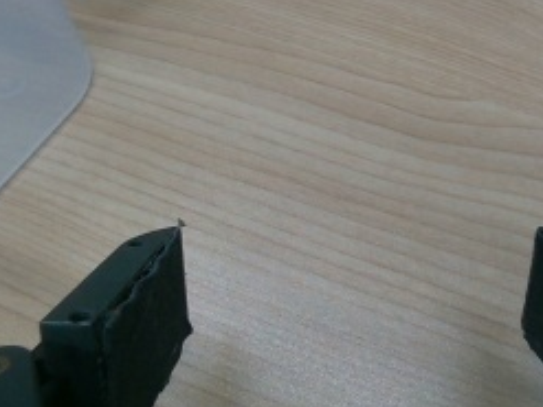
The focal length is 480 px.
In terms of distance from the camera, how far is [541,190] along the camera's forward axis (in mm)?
135

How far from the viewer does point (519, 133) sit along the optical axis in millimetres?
146

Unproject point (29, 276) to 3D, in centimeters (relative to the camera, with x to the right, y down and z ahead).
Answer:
(-6.6, 2.0, 13.6)

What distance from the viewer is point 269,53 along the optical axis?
6.93 inches

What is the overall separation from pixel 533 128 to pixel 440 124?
29mm

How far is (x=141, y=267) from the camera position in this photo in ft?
0.255

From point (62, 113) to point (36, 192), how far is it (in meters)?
0.031

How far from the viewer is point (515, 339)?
0.369 feet

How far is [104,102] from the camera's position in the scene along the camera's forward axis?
6.70 inches

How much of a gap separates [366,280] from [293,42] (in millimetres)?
97

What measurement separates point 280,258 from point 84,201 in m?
0.063

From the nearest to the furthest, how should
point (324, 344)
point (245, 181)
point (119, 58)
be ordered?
point (324, 344), point (245, 181), point (119, 58)

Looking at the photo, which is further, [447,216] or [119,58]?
[119,58]

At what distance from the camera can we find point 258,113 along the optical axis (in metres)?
0.161

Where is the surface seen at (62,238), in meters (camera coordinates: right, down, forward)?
(-0.059, 0.010, 0.142)

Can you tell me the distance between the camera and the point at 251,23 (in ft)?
0.611

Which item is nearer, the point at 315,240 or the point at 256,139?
the point at 315,240

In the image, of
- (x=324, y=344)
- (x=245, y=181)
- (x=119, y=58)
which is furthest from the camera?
(x=119, y=58)

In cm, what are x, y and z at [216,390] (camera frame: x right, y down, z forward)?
(-1.3, 4.5, 11.4)

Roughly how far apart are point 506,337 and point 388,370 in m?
0.031

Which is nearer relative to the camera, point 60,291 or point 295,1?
point 60,291

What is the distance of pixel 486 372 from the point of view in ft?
0.358

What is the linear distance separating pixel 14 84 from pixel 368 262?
0.442ft
